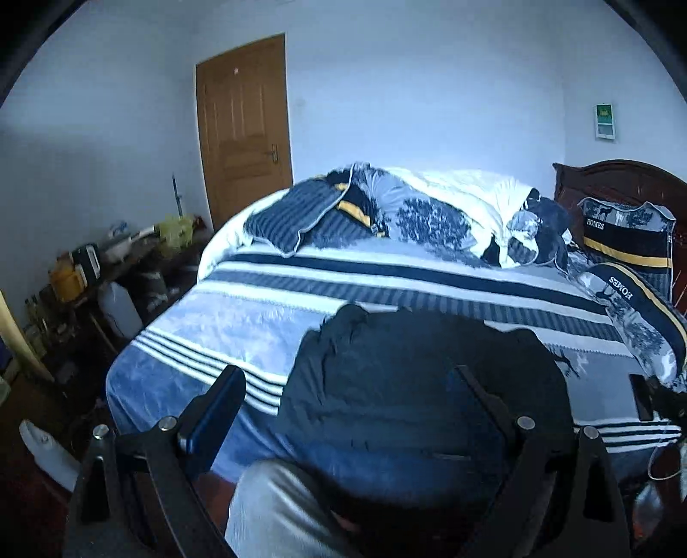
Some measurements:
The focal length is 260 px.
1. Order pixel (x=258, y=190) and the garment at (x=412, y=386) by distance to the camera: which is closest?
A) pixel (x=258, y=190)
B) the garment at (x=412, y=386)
B
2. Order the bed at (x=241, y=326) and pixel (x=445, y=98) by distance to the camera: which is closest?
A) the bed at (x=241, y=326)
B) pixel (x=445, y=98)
A
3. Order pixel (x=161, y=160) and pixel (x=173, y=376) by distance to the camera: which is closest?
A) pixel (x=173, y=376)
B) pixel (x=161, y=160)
A
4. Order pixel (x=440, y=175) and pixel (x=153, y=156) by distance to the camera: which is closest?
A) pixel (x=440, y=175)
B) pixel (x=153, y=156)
A
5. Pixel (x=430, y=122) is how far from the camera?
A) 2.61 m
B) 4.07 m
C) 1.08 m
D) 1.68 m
D
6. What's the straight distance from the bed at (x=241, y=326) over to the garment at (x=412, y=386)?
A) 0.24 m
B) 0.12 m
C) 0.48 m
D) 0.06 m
C
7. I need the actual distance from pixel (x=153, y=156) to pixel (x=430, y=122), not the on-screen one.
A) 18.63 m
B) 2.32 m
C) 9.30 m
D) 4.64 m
B
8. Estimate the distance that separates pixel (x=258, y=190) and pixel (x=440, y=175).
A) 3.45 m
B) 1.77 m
B
